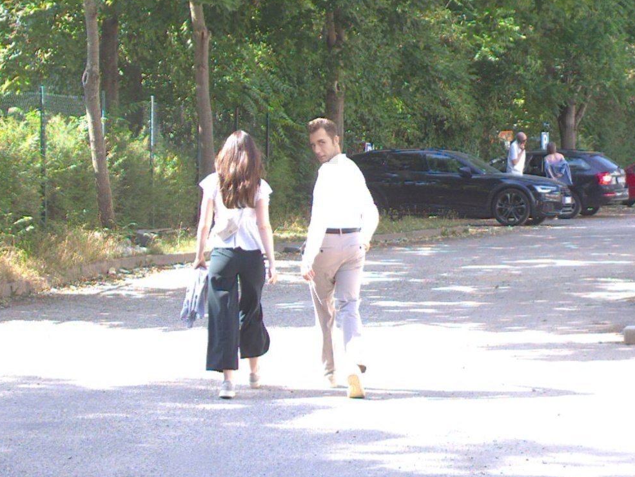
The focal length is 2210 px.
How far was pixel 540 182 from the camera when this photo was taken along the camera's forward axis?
42.1 meters

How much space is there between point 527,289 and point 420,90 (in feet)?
81.5

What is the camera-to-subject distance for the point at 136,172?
30.4m

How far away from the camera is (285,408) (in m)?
13.4

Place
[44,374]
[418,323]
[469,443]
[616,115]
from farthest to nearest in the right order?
[616,115], [418,323], [44,374], [469,443]

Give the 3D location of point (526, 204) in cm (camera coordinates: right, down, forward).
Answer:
(398, -65, 4213)

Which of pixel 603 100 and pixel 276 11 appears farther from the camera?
pixel 603 100

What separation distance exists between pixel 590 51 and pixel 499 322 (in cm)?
3922

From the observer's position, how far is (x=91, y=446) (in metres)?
11.7

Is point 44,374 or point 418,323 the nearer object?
point 44,374

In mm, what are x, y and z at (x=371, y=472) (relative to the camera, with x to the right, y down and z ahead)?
(261, 1135, 10835)

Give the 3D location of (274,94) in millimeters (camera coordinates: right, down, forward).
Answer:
(-792, -2640, 40884)

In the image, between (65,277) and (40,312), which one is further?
(65,277)

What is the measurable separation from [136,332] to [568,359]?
3972 mm

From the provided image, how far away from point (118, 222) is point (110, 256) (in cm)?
191

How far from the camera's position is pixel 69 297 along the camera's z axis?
2177cm

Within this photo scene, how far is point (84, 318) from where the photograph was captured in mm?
19791

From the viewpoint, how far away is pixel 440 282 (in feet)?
77.3

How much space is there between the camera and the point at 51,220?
1038 inches

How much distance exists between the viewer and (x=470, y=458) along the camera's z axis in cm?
1130

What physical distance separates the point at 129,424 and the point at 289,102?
96.0 feet

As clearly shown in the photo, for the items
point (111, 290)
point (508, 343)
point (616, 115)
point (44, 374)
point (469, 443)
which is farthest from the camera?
point (616, 115)

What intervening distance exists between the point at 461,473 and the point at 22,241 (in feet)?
43.8
